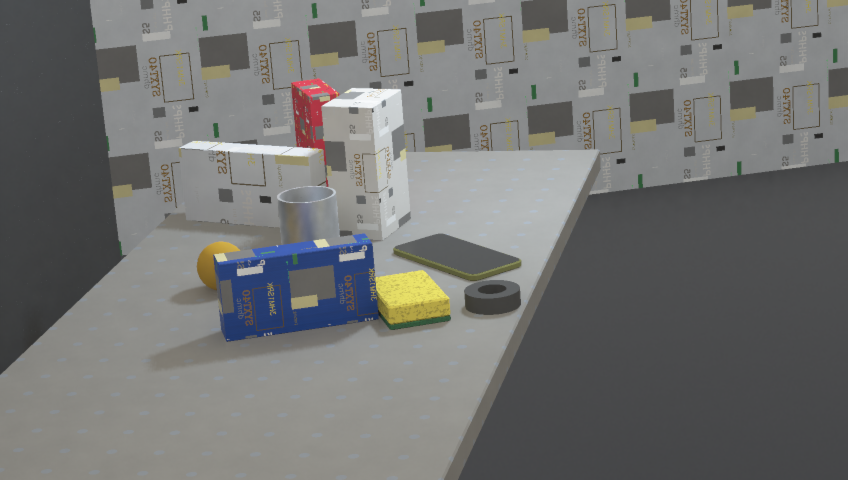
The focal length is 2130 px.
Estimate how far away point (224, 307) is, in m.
2.285
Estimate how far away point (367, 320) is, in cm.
232.8
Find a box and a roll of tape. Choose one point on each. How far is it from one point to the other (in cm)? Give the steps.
Box: at (296, 287), depth ≈ 229.8 cm
Roll of tape: at (492, 297), depth ≈ 231.6 cm
Gap in the image plane ≈ 21.3 cm
Depth gap = 231.6 - 229.8 = 1.8 cm
Total distance = √(gap in the image plane² + depth gap²) = √(21.3² + 1.8²) = 21.4 cm
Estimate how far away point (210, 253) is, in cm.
243.8
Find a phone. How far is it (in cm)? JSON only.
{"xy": [457, 257], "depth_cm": 249.3}
